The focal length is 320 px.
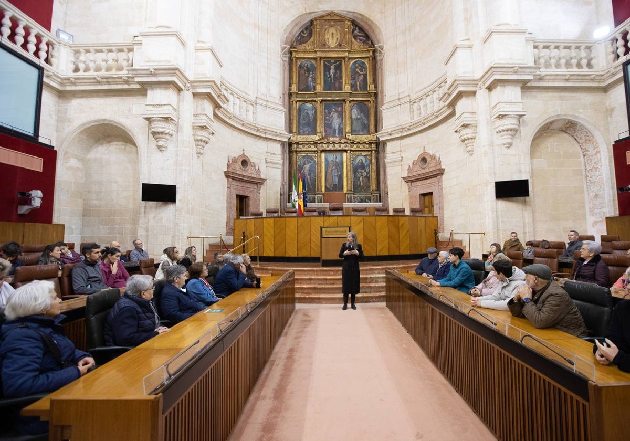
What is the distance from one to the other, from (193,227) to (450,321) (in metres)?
7.73

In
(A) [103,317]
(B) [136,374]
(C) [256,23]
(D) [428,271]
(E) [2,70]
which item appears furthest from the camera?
(C) [256,23]

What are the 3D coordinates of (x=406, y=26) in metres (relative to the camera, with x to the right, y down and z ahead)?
(4.03, -8.52, 13.86)

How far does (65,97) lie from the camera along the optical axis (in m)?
8.73

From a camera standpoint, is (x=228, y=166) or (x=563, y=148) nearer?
(x=563, y=148)

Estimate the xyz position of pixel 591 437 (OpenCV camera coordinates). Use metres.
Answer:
(1.24, 0.97, 1.41)

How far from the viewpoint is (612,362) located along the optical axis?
159 cm

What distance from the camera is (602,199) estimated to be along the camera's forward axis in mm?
8656

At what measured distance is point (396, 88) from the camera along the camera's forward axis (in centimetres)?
1438

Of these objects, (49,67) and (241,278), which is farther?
(49,67)

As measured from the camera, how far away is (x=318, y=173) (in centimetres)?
1521

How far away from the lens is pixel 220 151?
11188 mm

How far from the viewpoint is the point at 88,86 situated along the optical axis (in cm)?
860

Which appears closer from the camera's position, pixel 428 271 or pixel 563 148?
pixel 428 271

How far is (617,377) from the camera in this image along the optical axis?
4.79 ft

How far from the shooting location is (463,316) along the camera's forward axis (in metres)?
2.77

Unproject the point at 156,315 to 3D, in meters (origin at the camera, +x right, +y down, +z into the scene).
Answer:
(-1.48, 0.89, 2.95)

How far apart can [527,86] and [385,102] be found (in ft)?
21.7

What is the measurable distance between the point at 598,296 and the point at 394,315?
3381mm

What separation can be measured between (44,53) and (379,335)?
10484mm

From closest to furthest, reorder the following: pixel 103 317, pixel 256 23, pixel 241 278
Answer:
pixel 103 317
pixel 241 278
pixel 256 23

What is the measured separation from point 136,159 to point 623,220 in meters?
12.6

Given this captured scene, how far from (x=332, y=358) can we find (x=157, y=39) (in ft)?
30.2
